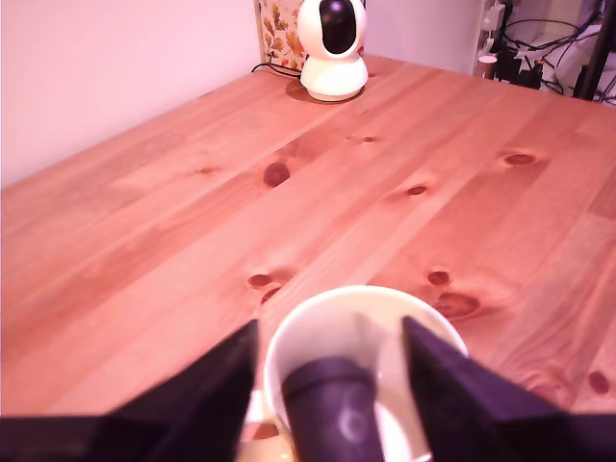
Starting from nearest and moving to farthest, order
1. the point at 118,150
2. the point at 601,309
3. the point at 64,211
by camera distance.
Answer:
1. the point at 601,309
2. the point at 64,211
3. the point at 118,150

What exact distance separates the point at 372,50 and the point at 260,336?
2.351ft

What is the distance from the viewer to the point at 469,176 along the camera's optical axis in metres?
0.399

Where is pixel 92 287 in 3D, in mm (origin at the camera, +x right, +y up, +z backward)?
(-167, -40, -334)

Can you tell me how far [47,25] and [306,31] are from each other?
26.7 centimetres

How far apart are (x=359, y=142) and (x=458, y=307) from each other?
23.0cm

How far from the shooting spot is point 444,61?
108.4 centimetres

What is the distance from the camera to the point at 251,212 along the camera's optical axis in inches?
15.25

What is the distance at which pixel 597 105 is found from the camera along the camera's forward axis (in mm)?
476

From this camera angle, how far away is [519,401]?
0.079m

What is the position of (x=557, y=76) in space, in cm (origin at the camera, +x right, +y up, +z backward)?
(71.9, 46.3, -127.4)

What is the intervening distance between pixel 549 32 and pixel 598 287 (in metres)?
1.337

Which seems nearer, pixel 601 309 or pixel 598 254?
pixel 601 309

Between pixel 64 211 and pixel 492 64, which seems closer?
pixel 64 211

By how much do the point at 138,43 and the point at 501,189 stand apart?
1.411 ft

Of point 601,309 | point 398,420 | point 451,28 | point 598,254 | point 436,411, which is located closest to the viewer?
point 436,411

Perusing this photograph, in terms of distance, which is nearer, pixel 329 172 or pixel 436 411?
pixel 436 411

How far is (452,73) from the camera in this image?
0.574 metres

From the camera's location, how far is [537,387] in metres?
0.245

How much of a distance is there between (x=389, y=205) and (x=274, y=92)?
0.282 meters

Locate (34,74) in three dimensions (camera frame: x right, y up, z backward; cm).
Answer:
(-27.8, 16.1, -43.8)

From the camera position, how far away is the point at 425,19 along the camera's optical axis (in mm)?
946

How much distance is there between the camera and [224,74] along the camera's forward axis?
61.7cm
